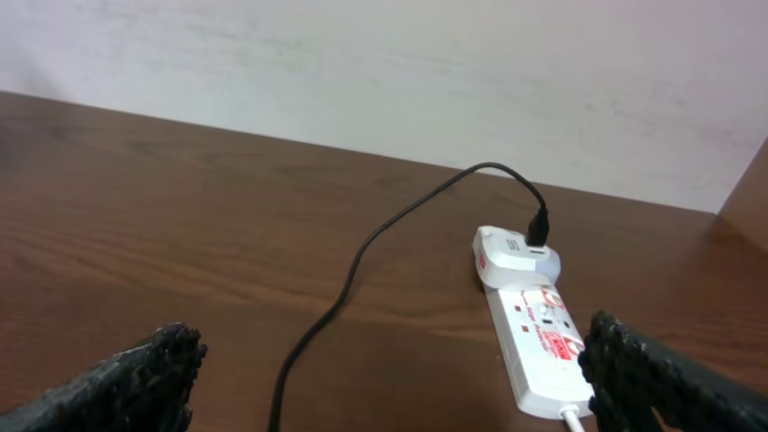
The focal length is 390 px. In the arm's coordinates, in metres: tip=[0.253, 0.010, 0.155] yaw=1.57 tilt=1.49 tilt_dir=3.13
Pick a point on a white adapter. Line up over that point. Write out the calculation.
White adapter: pixel (519, 269)
Spot straight below the gripper: below the image
Error right in the image ≈ 0.135 m
Error up in the image ≈ 0.205 m
Image right, in the arm's axes = (cos(yaw), sin(yaw)) = (cos(1.57), sin(1.57)) = (0.001, 1.000)
Image up, in the arm's axes = (-sin(yaw), cos(yaw)) = (-1.000, 0.001)
Move = error right × image right + error up × image up = 0.135 × (0.001, 1.000) + 0.205 × (-1.000, 0.001) = (-0.205, 0.135) m
Goal = tip + move = (0.253, 0.010) + (-0.205, 0.135) = (0.048, 0.145) m
Distance to move = √((-0.205)² + 0.135²) = 0.245 m
Lined up before the move (within 0.02 m)? 0.245 ≥ 0.02, so no
